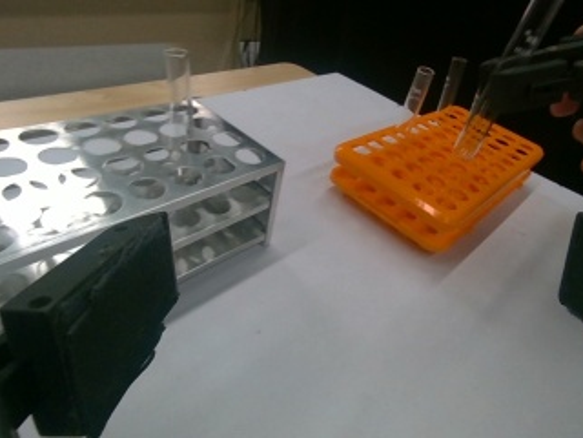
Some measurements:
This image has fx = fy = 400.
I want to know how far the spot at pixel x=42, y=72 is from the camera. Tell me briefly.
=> 1470mm.
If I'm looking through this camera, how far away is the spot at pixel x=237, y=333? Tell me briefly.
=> Estimated at 241mm.
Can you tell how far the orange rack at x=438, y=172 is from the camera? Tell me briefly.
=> Approximately 340mm.
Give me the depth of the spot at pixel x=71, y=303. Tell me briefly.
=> Somewhere near 62mm.
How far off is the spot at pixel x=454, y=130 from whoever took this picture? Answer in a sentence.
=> The camera is 419mm from the spot at pixel x=454, y=130.
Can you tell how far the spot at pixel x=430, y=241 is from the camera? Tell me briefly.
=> Roughly 307mm.
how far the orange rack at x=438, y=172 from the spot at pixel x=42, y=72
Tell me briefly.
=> Roughly 1586mm.
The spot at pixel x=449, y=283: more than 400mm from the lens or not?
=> No
